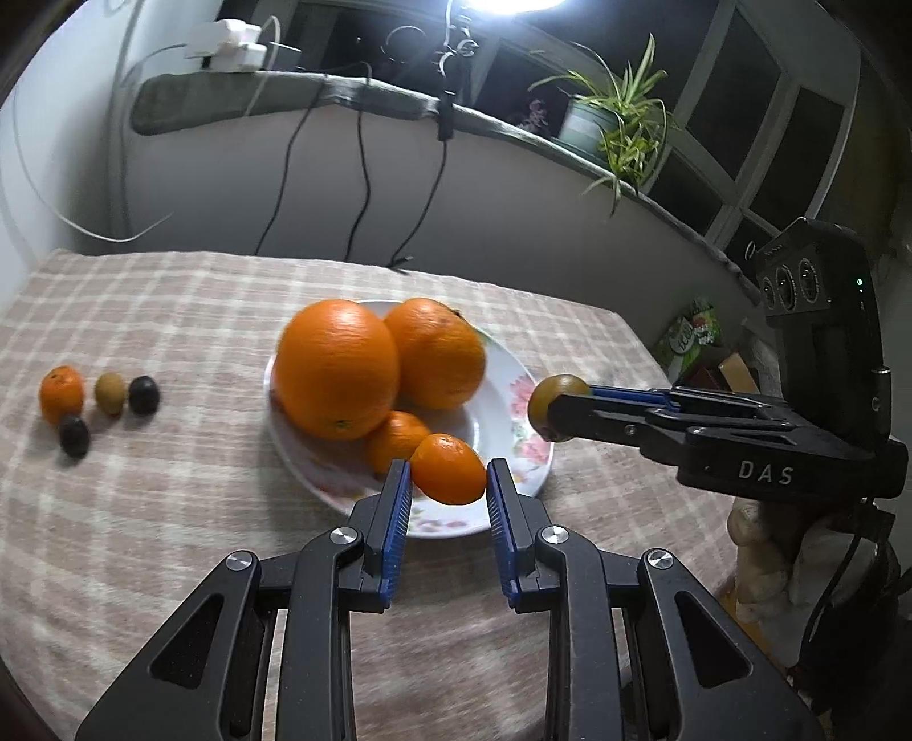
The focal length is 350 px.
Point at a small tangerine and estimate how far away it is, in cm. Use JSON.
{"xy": [394, 439], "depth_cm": 16.8}
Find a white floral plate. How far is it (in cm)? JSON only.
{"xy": [513, 399], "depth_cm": 24.0}
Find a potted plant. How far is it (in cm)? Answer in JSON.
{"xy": [610, 123], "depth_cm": 40.0}
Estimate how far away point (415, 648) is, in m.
0.125
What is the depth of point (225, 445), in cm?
16.6
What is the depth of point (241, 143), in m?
0.307
